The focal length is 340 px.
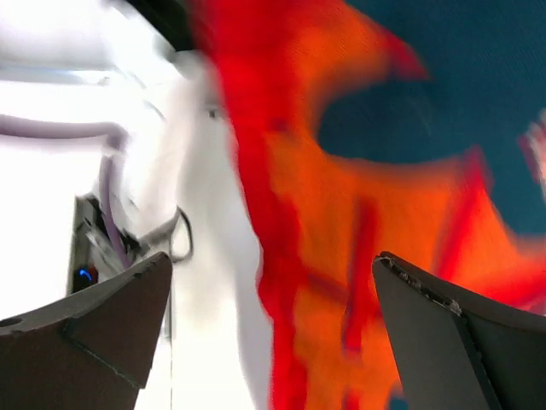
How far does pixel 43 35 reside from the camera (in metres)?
0.51

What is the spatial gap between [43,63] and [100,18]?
139 mm

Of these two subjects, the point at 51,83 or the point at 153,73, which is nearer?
the point at 153,73

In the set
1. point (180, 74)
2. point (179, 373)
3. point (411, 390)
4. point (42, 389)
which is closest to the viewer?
point (42, 389)

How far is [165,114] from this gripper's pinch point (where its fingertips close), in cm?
11.7

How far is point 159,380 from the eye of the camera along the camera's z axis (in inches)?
15.78

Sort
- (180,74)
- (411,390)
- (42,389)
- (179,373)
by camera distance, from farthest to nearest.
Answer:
(179,373) → (180,74) → (411,390) → (42,389)

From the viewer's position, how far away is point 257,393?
0.42 m

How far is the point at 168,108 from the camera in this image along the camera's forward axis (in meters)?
0.20

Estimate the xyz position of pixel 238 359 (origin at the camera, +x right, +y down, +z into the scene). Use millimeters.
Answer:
(-50, 197, 434)

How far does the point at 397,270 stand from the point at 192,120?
0.16 metres

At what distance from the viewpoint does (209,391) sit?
41.4 cm

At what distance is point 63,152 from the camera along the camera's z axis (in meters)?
0.49

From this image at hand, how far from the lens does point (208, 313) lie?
1.475 ft

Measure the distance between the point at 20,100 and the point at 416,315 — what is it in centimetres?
62.1

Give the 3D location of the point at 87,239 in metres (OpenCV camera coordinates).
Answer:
(-0.248, 0.042, 0.435)

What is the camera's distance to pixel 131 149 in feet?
0.79

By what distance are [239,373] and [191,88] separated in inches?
14.46

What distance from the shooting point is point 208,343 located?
435mm

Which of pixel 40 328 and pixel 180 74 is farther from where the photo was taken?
pixel 180 74

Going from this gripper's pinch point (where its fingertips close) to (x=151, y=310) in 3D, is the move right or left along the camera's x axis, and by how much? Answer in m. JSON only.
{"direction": "left", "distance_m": 0.044}

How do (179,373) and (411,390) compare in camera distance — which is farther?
(179,373)

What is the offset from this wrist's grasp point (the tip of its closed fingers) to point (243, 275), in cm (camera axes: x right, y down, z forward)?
(-4.6, 7.3, 32.8)

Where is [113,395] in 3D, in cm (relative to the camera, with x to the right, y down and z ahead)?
(-4.7, 5.4, 9.5)

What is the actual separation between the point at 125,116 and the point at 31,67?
0.47 metres

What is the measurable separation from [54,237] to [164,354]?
21.4cm

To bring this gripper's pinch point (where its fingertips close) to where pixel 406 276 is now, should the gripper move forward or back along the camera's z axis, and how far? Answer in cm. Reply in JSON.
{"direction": "back", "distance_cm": 3.5}
